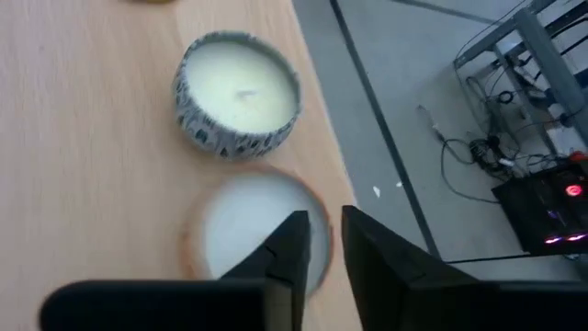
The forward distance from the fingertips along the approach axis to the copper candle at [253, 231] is 3.3 centimeters.
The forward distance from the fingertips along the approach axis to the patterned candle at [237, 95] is 4.7 centimeters.
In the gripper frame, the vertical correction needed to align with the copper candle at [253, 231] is 2.7 centimeters down.
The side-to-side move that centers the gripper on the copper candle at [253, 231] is 3.2 centimeters to the left.
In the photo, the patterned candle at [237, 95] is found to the left of the gripper.
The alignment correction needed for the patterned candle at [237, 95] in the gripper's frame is 3.8 centimeters to the left and 3.9 centimeters up.
